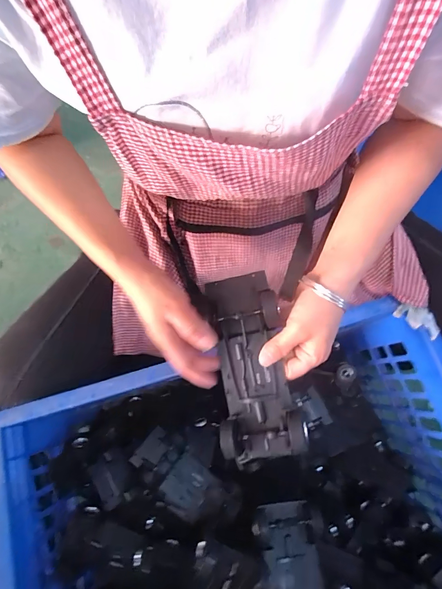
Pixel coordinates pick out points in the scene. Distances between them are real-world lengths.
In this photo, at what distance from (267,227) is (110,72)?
0.843 feet

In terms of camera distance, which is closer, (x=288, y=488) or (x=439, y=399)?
(x=439, y=399)

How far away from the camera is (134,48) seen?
0.195 meters

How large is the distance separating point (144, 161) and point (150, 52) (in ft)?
0.295

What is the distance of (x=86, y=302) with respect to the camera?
0.451 meters

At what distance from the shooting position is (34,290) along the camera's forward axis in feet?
2.945

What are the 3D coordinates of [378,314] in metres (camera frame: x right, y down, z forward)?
(0.257, 0.032, 0.517)

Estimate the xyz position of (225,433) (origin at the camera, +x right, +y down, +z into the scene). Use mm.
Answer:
(4, 145, 331)

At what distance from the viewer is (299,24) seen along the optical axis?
0.180 metres

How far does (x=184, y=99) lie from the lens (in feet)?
0.707

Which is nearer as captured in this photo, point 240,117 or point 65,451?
point 240,117

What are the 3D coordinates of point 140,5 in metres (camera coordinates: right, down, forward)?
(-0.046, -0.164, 0.180)

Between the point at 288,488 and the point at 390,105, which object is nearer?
the point at 390,105

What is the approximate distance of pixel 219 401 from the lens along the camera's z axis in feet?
2.060

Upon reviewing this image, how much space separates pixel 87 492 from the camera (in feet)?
1.661

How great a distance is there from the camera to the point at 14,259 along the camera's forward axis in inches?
36.57

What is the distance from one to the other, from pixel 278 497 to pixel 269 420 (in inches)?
12.45

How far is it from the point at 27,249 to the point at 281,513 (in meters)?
0.936

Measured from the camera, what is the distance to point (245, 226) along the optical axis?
16.12 inches

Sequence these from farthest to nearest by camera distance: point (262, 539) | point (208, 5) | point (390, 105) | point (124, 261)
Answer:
point (262, 539) > point (124, 261) > point (390, 105) > point (208, 5)

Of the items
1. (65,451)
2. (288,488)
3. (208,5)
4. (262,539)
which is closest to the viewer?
(208,5)

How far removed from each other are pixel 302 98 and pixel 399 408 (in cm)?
56.5

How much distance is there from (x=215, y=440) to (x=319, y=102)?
57.1 centimetres
